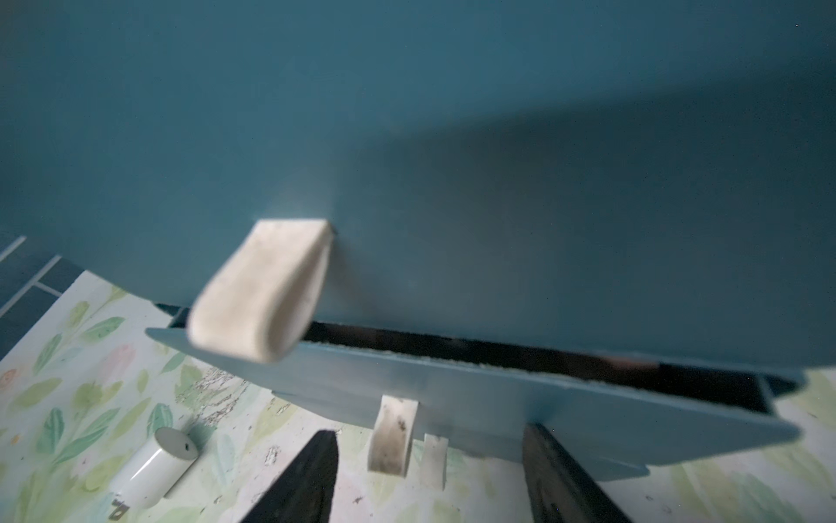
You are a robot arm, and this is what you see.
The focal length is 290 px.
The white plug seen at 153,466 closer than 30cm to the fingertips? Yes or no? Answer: Yes.
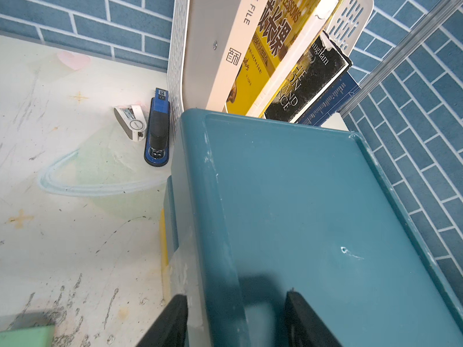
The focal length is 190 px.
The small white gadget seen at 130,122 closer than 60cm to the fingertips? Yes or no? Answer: Yes.
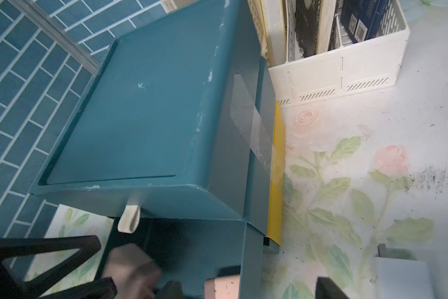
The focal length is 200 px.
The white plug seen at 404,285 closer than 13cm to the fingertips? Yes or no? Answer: No.
